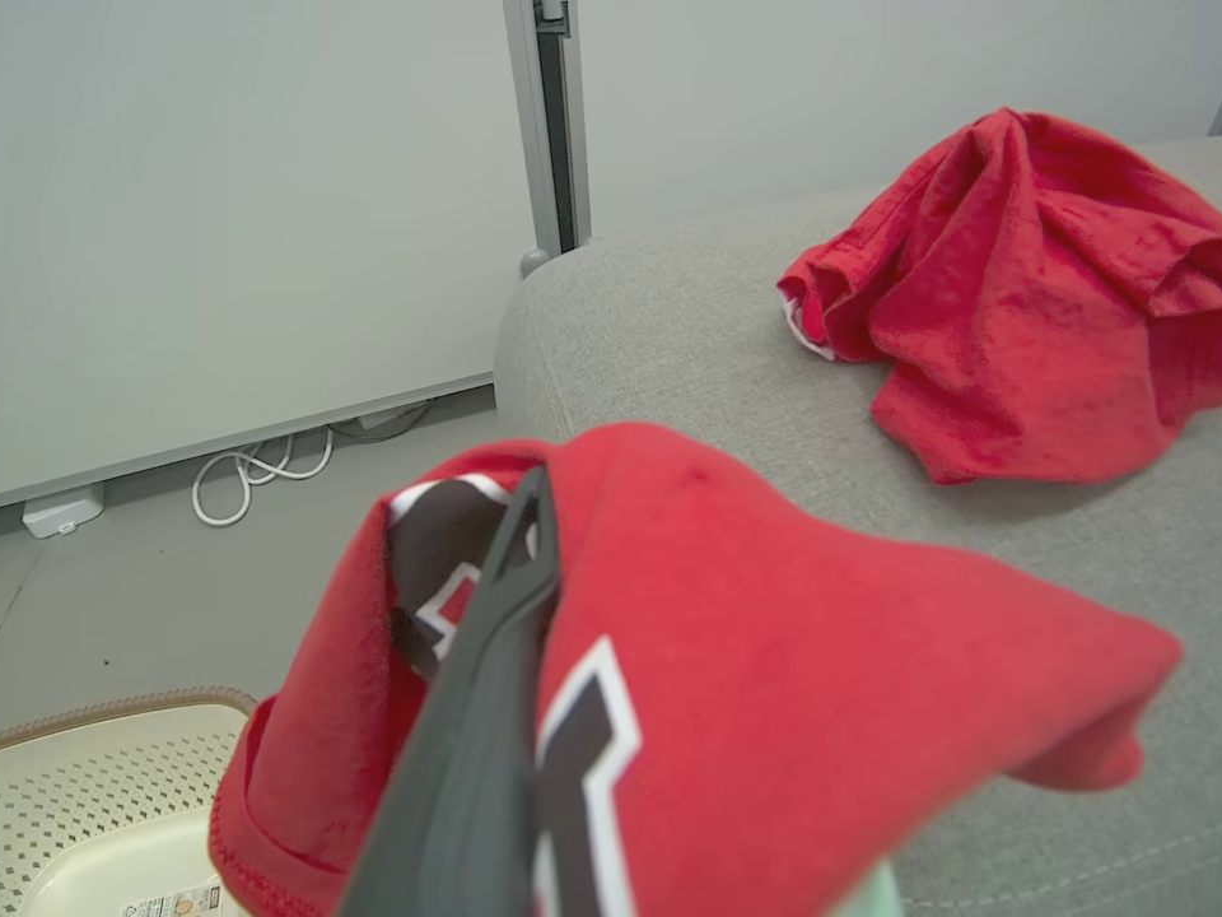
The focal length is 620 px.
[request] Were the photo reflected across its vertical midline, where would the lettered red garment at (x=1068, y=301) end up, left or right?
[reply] left
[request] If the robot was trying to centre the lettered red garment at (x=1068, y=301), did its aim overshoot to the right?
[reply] no
